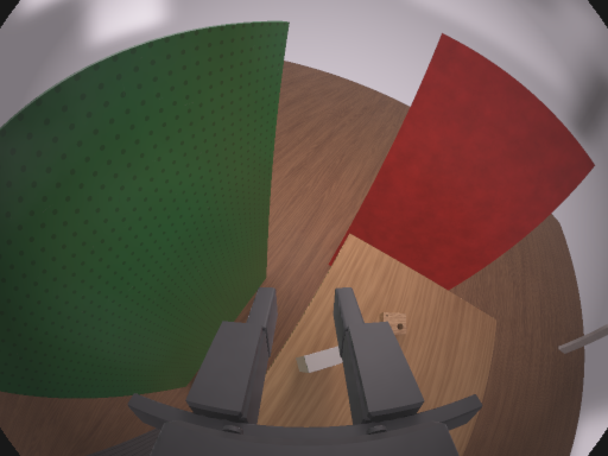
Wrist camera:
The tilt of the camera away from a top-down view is 36 degrees.
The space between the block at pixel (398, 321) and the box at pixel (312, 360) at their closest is 13.2cm.
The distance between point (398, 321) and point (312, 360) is 27.4cm.
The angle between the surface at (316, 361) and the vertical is 90 degrees.
